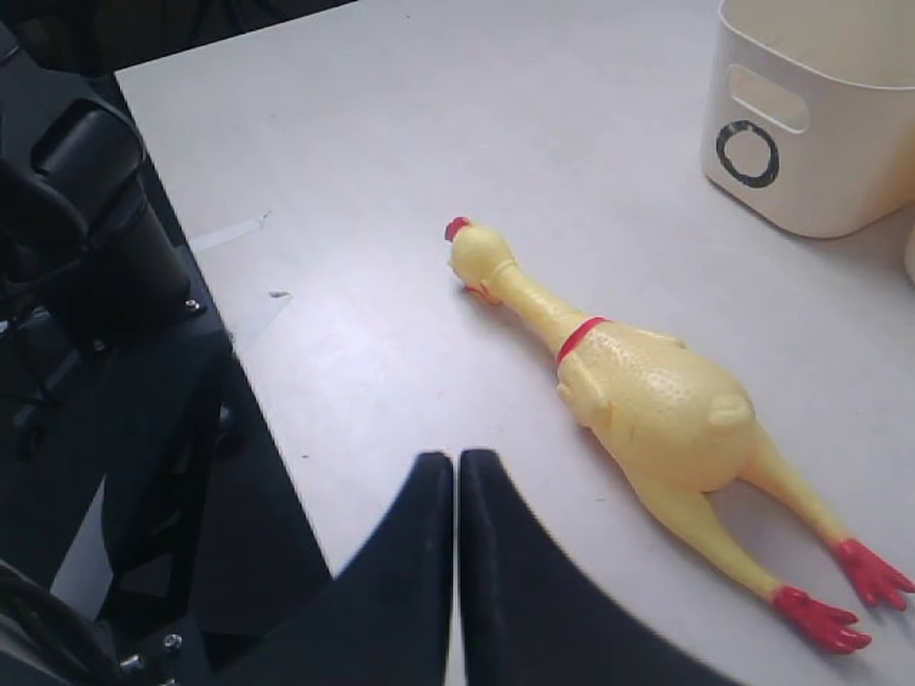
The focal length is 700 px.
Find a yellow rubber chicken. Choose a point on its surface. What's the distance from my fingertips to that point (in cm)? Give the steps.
Where the fingertips would meet: pixel (451, 501), depth ≈ 12.0 cm
Yellow rubber chicken: pixel (675, 420), depth ≈ 39.2 cm
Ahead = object depth - fingertip depth = 39.2 - 12.0 = 27.2 cm
Right of the fingertips ≈ 12.3 cm
Down from the fingertips ≈ 2.7 cm
Straight-line distance = √(ahead² + right² + down²) = √(27.2² + 12.3² + 2.7²) = 30.0 cm
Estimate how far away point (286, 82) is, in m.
0.817
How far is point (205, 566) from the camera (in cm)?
54.1
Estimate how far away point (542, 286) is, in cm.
56.5
